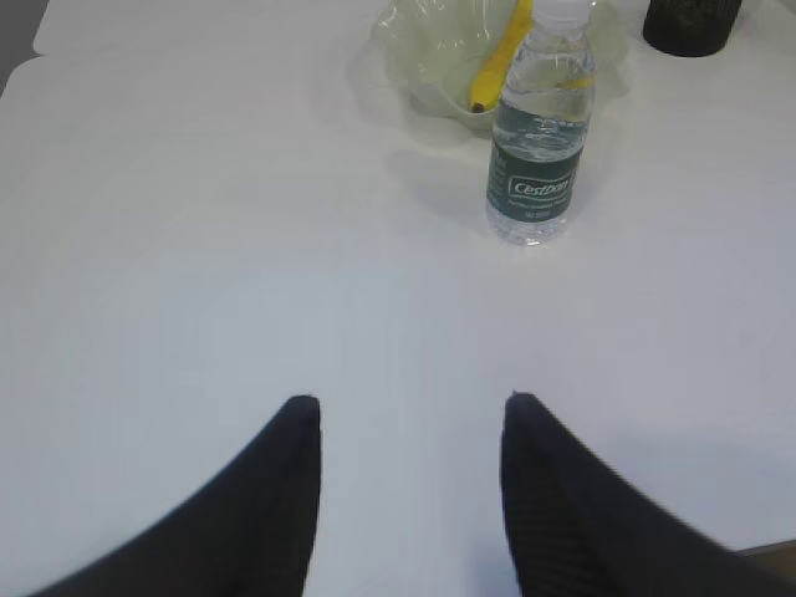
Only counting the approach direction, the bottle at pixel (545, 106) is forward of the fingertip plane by 0.270 m.
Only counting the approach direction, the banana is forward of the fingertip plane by 0.427 m.
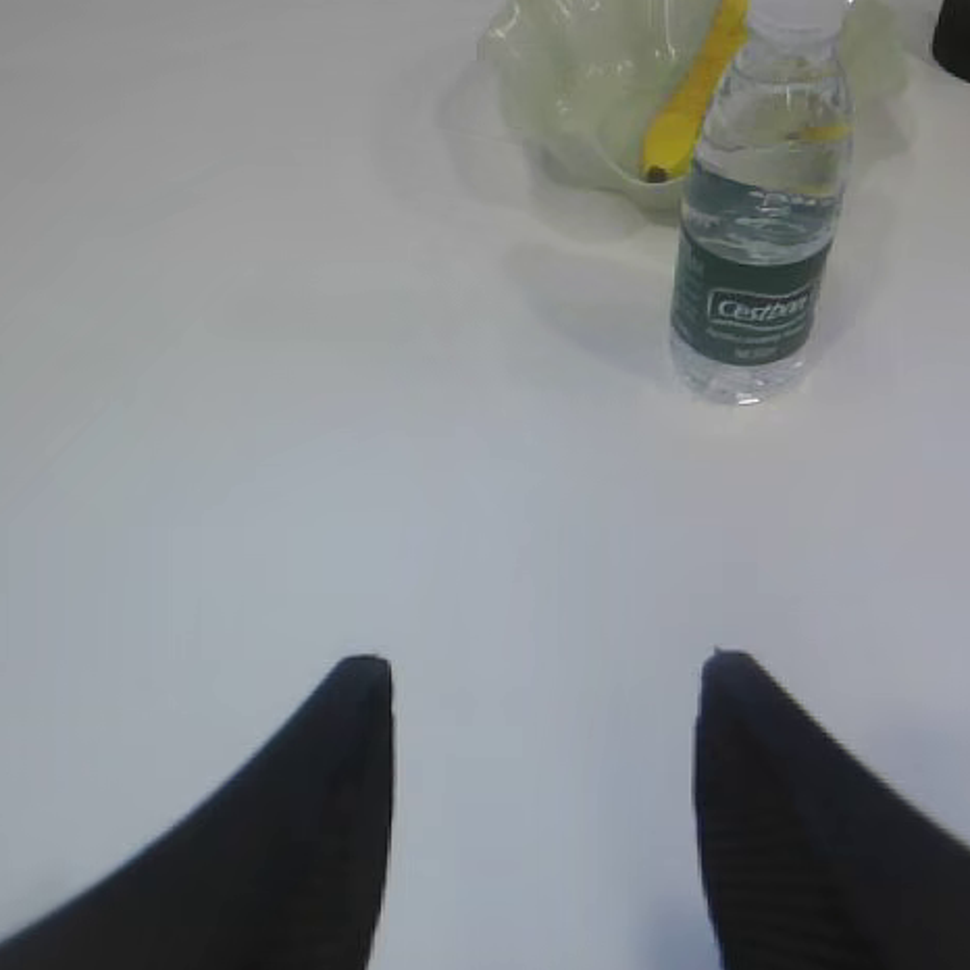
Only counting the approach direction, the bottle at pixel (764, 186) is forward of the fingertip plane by 0.271 m.
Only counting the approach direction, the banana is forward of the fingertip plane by 0.427 m.
